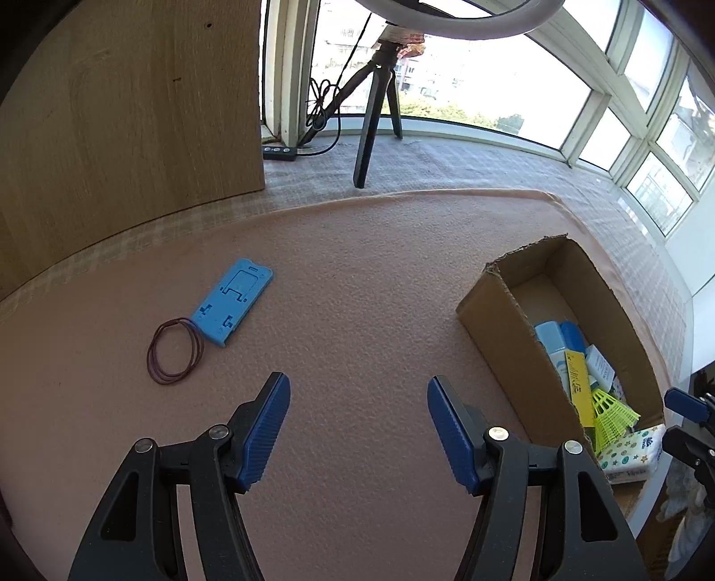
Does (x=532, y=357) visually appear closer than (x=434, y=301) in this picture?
Yes

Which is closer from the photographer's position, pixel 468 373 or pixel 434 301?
pixel 468 373

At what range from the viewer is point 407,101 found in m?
0.413

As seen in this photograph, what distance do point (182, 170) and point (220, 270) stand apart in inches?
5.12

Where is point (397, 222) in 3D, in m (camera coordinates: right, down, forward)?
(0.042, -0.089, 0.286)

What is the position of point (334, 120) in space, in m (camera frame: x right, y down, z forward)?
(-0.041, -0.309, 0.386)

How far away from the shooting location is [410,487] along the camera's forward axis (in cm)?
15.4

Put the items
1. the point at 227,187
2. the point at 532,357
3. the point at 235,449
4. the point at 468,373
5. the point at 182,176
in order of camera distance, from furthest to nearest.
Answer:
the point at 227,187
the point at 182,176
the point at 468,373
the point at 532,357
the point at 235,449

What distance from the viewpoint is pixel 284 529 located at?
12.8 centimetres

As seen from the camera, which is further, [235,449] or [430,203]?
[430,203]

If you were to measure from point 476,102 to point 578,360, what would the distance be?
56.6 cm

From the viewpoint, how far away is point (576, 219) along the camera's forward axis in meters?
0.396

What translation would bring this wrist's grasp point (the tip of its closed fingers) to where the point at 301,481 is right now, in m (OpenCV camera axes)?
(-0.037, 0.079, 0.017)

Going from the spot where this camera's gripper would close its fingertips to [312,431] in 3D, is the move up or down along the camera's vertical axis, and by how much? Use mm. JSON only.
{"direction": "down", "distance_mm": 50}

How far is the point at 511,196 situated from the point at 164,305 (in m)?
0.487

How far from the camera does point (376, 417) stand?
0.179 m

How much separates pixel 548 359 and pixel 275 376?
16.5 cm

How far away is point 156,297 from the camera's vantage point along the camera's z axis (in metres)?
0.197

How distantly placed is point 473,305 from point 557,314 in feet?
0.457

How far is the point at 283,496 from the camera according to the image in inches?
5.53

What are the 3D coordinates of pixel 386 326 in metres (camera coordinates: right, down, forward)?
(0.022, 0.018, 0.218)

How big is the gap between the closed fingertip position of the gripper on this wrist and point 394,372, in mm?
75

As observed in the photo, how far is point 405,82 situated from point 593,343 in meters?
0.514

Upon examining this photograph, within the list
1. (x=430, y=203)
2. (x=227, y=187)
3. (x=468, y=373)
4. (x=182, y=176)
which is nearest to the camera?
(x=468, y=373)

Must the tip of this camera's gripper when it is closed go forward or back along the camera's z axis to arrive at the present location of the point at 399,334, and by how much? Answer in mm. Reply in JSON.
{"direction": "forward", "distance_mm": 85}

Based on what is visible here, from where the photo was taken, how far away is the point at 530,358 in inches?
6.39

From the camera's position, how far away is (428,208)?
0.311 m
